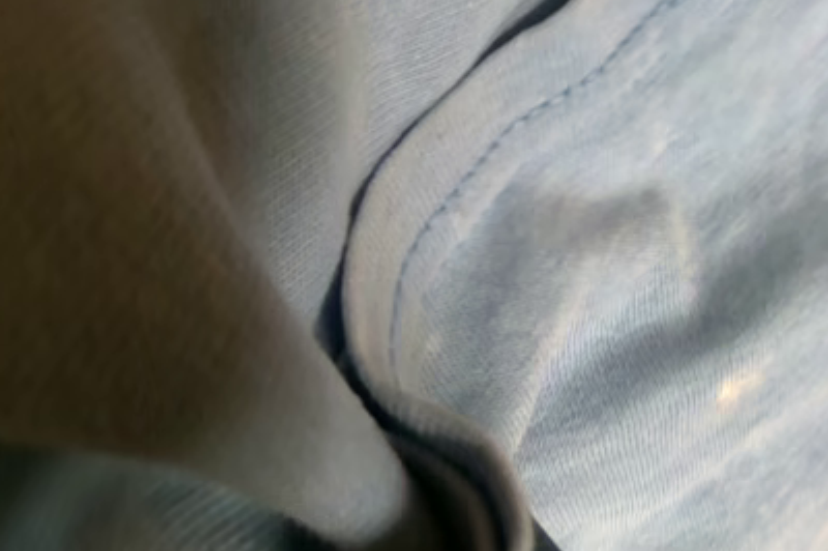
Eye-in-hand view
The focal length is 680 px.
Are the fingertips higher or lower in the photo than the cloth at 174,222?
lower
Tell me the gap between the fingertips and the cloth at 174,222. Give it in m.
about 0.06 meters
